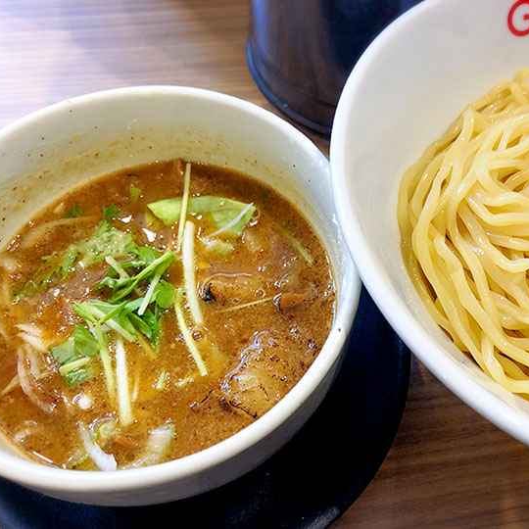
the sliced meat piece at <261, 375> range from camera (m)	0.276
the green herb leaf at <207, 206> camera distance (m)	0.317
viewer distance to point <477, 49> (m)	0.297
point <460, 54> z-depth (m)	0.295
3D dist the green herb leaf at <207, 206> to the sliced meat piece at <261, 375> (m)	0.071
depth reading for point <514, 63> (m)	0.304
point <116, 451> distance from viewpoint (m)	0.268
